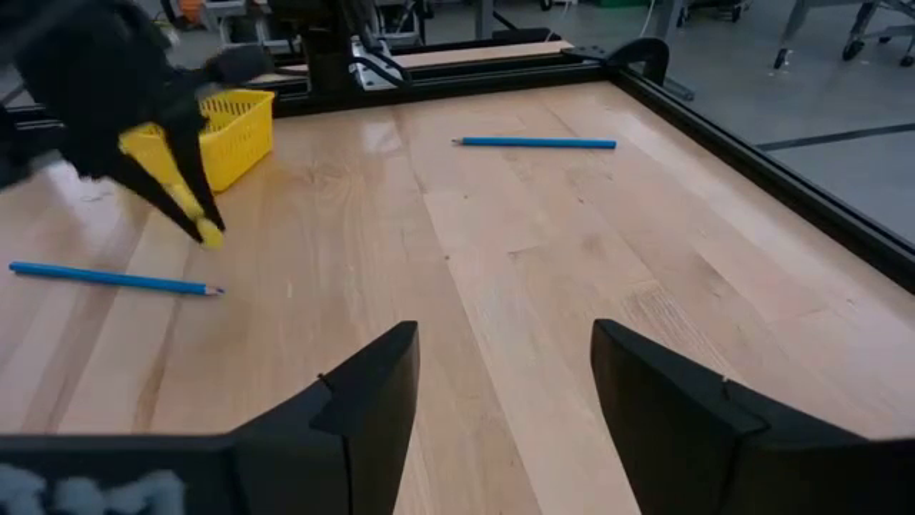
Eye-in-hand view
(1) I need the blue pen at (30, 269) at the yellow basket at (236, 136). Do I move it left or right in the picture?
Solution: right
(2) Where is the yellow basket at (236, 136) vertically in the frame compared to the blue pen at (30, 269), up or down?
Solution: up
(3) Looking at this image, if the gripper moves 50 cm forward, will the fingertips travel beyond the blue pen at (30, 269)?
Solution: yes
